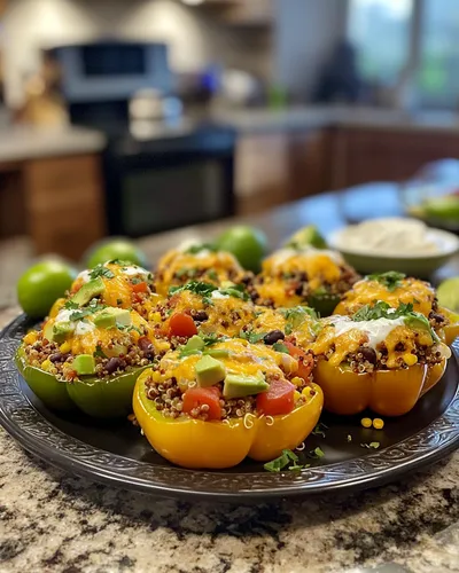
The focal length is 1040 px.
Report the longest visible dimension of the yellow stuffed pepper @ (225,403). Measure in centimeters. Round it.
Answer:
9 cm
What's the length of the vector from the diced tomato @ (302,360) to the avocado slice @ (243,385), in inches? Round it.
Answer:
2 in
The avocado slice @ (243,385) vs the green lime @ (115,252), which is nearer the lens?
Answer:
the avocado slice
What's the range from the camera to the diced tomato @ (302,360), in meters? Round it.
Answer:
0.55 m
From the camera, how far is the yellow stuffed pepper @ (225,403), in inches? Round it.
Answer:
20 in
